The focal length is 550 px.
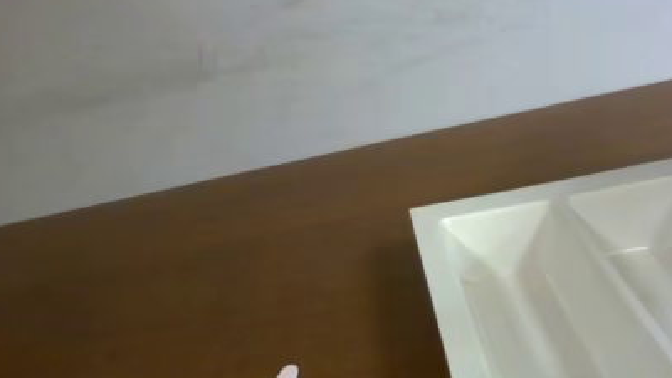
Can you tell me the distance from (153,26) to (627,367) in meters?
0.497

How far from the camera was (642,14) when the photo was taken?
55.9 cm

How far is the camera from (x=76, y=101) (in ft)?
1.898

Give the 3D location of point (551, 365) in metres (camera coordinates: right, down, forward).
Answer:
(0.119, 0.097, 0.300)

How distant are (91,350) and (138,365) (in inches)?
2.08

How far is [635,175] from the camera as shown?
1.176 feet

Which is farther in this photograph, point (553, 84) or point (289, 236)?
point (553, 84)

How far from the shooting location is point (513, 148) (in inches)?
20.94

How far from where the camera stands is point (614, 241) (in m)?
0.363

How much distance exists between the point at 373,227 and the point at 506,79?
0.785 feet

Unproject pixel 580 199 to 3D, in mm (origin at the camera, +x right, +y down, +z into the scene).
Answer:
(155, 7, 355)

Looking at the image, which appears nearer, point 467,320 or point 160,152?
point 467,320

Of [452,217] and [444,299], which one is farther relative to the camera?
[452,217]

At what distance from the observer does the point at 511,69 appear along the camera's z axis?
58.0 cm

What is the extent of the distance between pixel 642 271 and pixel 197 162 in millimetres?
446

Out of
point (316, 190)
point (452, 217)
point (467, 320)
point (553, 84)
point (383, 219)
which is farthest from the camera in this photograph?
point (553, 84)

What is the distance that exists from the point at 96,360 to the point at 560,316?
0.317 m

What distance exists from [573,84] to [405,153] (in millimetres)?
190

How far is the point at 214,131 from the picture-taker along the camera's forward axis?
59.7 cm

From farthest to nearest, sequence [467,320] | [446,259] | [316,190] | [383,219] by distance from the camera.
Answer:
[316,190] > [383,219] > [446,259] > [467,320]

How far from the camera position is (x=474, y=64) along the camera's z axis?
576 mm

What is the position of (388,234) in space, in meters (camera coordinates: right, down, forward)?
(0.042, 0.037, 0.445)

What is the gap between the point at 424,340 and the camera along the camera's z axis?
334mm
